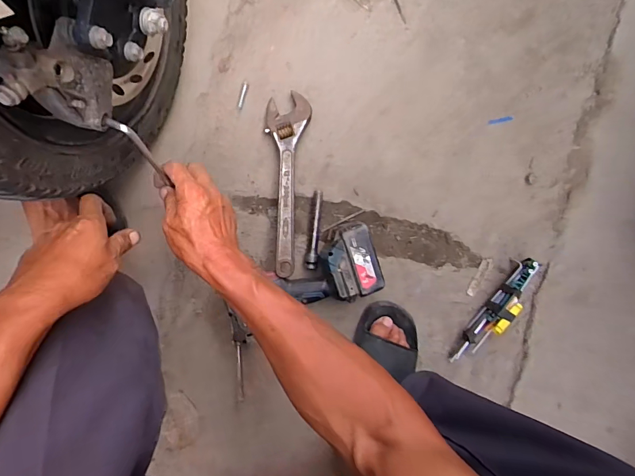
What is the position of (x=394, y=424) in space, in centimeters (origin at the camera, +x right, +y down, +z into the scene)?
(6.7, 16.3, 34.2)

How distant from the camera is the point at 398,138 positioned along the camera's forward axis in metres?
0.66

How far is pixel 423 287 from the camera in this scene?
27.03 inches

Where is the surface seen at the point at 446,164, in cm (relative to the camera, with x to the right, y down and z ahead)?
(22.1, -12.7, 67.4)

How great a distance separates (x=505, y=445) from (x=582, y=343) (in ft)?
1.41

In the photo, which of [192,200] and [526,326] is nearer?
[192,200]

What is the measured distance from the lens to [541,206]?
0.70 meters

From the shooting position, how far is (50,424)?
319 millimetres

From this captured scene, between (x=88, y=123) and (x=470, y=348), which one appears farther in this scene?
(x=470, y=348)

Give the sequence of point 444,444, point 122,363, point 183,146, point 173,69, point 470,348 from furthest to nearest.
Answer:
1. point 470,348
2. point 183,146
3. point 173,69
4. point 122,363
5. point 444,444

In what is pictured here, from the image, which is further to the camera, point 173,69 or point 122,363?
point 173,69

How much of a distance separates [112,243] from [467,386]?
62.2cm

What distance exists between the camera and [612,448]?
2.370 ft

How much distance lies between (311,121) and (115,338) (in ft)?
1.38

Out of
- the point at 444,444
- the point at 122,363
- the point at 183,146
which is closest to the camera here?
the point at 444,444

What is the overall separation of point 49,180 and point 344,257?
1.251 feet

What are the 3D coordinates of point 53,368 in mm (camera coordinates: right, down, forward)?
(-241, 119, 358)

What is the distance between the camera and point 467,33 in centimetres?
64.7

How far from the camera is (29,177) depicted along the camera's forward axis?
373mm

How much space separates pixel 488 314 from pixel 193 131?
22.67 inches

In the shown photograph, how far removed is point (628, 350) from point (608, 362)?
0.04m

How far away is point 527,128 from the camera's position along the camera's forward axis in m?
0.67

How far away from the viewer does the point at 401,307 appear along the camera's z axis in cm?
67.1
